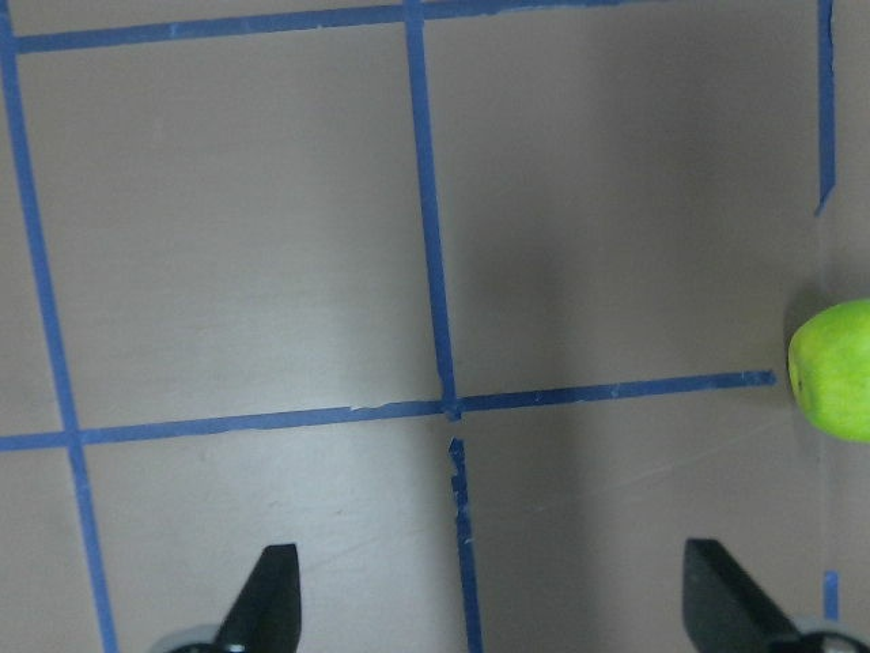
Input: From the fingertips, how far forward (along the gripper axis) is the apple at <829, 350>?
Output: 8.2 in
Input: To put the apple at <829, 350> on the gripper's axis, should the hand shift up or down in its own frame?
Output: up
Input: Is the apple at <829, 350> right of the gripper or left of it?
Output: right
